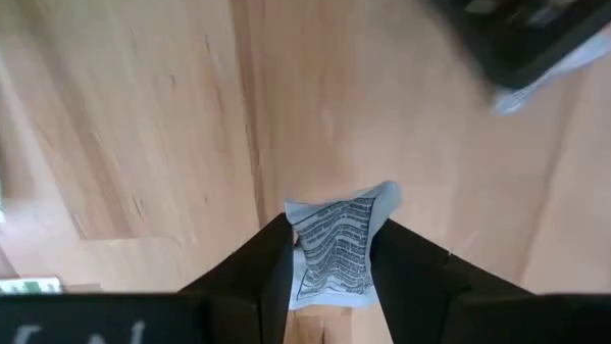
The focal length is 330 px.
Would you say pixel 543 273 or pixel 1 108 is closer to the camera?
pixel 1 108

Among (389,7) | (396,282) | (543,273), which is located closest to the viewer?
(396,282)

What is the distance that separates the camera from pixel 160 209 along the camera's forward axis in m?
0.157

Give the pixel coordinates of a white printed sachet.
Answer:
(333,253)

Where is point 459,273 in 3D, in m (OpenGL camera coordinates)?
(0.031, -0.020, -0.066)

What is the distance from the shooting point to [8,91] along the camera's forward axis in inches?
5.17

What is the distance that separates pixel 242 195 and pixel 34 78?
0.314 ft

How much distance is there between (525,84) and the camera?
0.267 feet

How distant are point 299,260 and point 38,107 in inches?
4.92

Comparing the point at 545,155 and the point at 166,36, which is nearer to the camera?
the point at 166,36

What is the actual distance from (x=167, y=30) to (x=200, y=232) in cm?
9.2

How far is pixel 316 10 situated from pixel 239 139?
0.196 ft

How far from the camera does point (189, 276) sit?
0.176 metres

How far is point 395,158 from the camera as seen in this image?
147 millimetres

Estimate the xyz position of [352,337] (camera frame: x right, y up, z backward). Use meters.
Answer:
(0.028, -0.100, -0.198)

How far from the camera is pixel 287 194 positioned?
0.505 ft

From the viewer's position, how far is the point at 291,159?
0.146m

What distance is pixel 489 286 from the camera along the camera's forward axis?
2.39 inches
